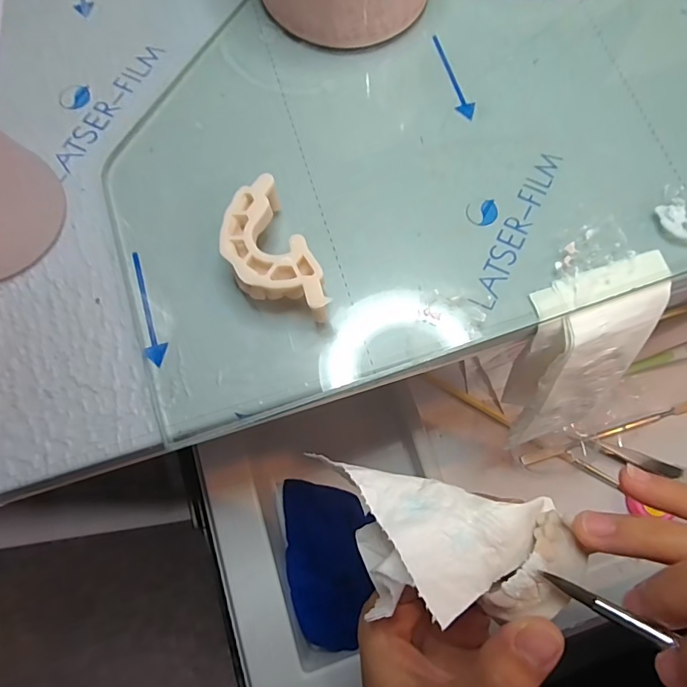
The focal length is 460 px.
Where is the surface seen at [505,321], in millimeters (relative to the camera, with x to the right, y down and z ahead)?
(63, -8, 171)

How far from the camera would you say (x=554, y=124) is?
0.198 meters

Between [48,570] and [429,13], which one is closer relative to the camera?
[429,13]

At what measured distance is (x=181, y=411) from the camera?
0.172m

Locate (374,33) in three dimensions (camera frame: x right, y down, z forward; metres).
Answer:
(0.015, -0.133, 0.207)

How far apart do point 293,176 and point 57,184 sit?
0.097 m

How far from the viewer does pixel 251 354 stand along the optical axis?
0.176 meters

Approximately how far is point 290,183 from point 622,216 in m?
0.137

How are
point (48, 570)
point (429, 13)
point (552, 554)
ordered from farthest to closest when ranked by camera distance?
point (48, 570) > point (429, 13) > point (552, 554)

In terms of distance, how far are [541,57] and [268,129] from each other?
5.08 inches

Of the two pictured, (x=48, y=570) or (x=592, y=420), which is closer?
(x=592, y=420)

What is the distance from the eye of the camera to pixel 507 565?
15.2 cm

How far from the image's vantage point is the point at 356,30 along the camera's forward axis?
205 mm

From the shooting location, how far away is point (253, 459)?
30.5 cm

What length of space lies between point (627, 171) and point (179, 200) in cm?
18.9

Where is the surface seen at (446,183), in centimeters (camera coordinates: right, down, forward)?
(4.4, -6.7, 19.3)

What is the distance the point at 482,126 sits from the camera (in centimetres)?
20.0

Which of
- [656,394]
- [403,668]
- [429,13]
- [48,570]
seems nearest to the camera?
[403,668]

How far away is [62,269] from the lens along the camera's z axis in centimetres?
19.7

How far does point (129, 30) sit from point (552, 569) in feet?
0.966

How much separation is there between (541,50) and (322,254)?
0.143 meters

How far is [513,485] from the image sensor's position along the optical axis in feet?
1.047

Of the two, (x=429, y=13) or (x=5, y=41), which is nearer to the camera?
(x=429, y=13)
